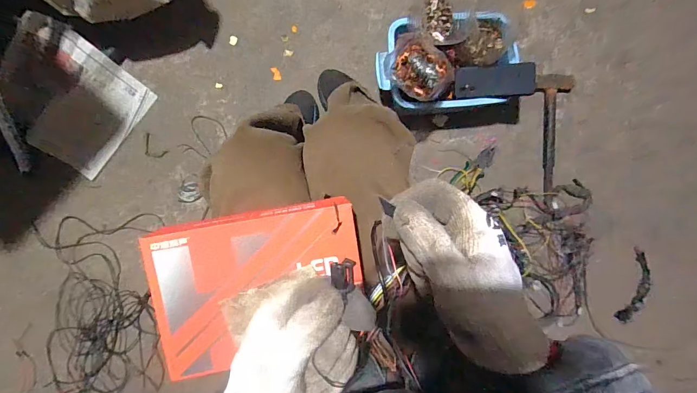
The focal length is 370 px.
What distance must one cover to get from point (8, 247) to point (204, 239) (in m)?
0.88

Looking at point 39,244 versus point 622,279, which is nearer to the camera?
point 39,244

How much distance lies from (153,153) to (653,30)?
1.26 m

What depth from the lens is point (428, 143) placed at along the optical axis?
2.992ft

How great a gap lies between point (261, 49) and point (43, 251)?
0.73m

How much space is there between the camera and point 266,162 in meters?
0.44

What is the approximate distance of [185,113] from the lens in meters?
0.91

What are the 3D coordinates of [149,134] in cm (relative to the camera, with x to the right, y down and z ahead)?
(-49.9, -15.5, 91.7)

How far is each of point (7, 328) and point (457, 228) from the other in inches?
52.45

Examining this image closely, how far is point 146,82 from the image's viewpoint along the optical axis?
92.1 cm

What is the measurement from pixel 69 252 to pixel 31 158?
238mm

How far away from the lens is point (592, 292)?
3.589ft

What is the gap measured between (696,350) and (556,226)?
2.548 feet

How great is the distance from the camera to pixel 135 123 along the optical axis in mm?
922

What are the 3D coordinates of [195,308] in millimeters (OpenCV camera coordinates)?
(-153, 111, 366)

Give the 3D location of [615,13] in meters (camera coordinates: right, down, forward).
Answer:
(0.650, -0.446, 0.892)

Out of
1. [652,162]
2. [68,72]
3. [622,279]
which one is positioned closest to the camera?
[68,72]

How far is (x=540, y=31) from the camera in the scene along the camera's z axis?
35.03 inches

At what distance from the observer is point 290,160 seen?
1.505ft

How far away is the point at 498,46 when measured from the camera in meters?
0.75

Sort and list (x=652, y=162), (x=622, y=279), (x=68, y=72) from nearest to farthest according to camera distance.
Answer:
(x=68, y=72), (x=622, y=279), (x=652, y=162)

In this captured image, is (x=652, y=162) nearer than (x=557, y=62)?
No

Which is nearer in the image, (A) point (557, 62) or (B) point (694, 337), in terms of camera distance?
(A) point (557, 62)
